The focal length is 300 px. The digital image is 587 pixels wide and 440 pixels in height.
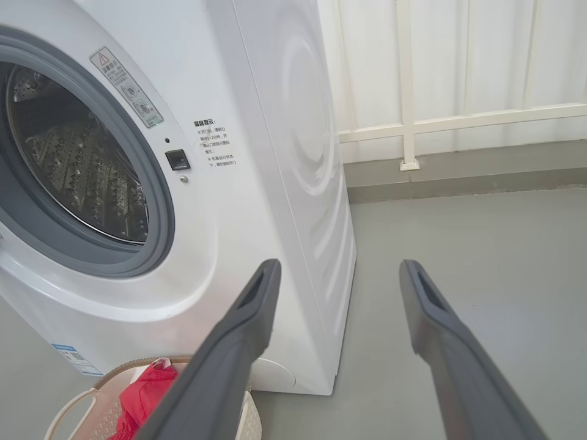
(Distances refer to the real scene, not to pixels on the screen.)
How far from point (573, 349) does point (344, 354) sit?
403mm

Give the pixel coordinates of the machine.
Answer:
(339, 265)

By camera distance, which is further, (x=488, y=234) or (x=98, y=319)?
(x=488, y=234)

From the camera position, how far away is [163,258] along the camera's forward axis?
0.43m

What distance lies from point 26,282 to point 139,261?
0.24 meters

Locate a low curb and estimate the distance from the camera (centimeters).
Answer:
(520, 168), 85.8 centimeters

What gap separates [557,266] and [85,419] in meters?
0.95

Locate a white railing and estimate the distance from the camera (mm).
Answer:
(520, 112), 855 mm

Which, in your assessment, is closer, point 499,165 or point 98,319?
point 98,319

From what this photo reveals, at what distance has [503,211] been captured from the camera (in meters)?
0.83

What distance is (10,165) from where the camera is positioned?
47.3 cm

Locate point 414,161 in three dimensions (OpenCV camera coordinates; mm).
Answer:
(418, -202, 995)

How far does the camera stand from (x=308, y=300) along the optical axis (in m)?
0.41

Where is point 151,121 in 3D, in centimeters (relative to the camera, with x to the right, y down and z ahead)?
(-14.2, -10.0, 31.9)

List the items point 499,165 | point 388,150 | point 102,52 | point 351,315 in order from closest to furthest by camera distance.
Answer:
point 102,52
point 351,315
point 499,165
point 388,150

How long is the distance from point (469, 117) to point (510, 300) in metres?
0.61

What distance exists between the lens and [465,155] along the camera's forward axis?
3.328 ft

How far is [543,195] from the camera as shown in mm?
843

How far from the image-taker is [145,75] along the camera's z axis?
0.29 meters

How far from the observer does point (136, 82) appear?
0.30 metres
